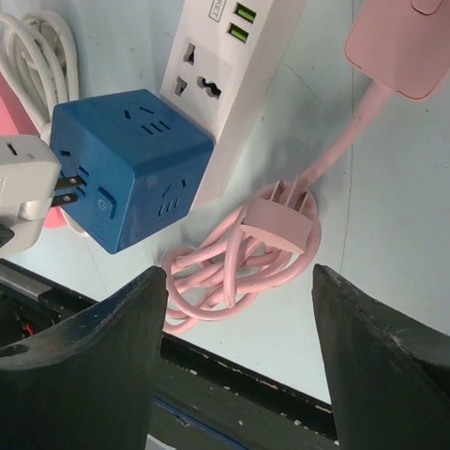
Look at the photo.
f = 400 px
Putting the blue plastic cube socket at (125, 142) into the spot the white power strip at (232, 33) currently occupies means moving it which way in the image, right or left?
Right.
Relative to the blue plastic cube socket, is steering to the right a move toward or away from it?
Away from.
If the gripper ignored the item closer to the image's top edge, which of the blue plastic cube socket or the white power strip would it pick?
The blue plastic cube socket.
